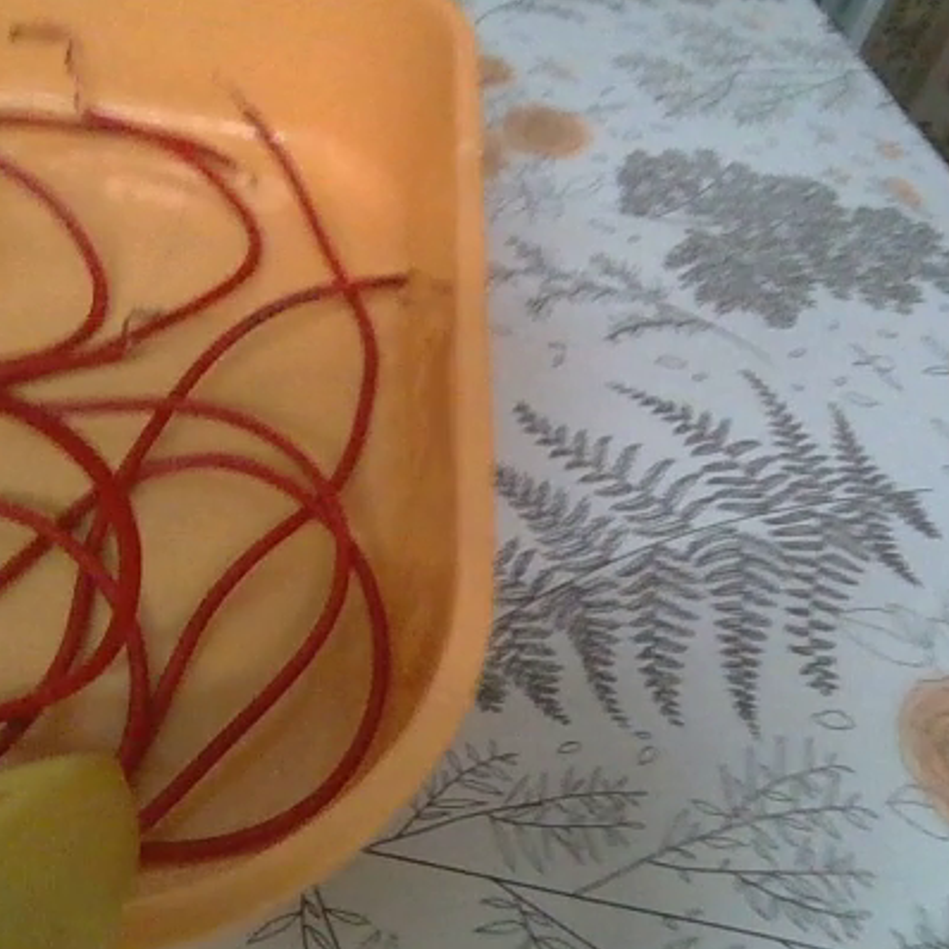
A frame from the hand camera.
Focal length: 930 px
How far are the pincers' tips from the orange plastic tray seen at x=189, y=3? (in centimetres)
24.5 centimetres
